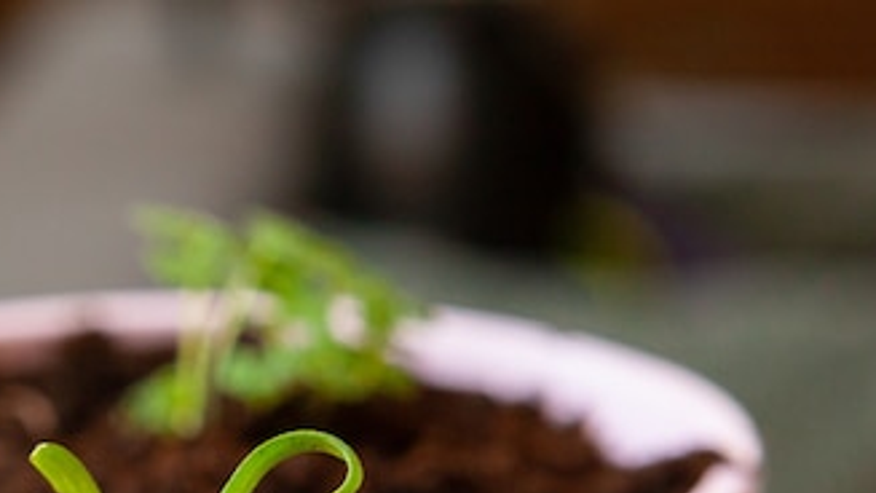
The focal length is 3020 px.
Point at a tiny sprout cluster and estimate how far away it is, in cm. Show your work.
Location: (263, 320)
Endpoints: (148, 271), (397, 325)
Size in the image = √((397 − 148)² + (325 − 271)²) = 255 px
Real size ≈ 3.1 cm
Distance = focal length × real size ÷ size in the image = 3020 × 3.1 ÷ 255 = 36.7 cm
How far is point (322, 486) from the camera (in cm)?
33.7
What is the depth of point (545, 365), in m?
0.38
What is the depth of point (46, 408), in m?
0.38
